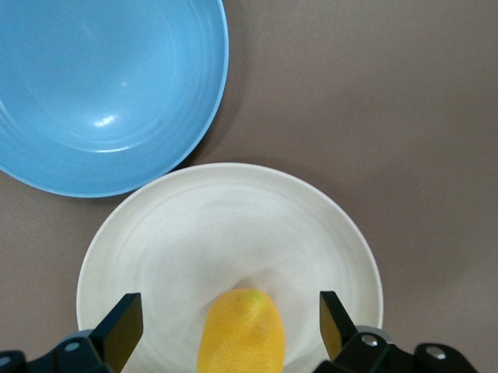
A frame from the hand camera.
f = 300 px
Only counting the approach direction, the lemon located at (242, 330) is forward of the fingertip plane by 0.7 inches.
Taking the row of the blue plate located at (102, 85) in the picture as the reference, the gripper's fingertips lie below it.
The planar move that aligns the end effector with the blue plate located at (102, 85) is 3.8 inches to the left and 5.0 inches up.
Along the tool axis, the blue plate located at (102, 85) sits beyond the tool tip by 2.7 inches.
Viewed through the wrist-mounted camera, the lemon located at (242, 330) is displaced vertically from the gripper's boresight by 1.2 inches down.
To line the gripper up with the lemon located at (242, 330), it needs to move 0.2 inches to the right.
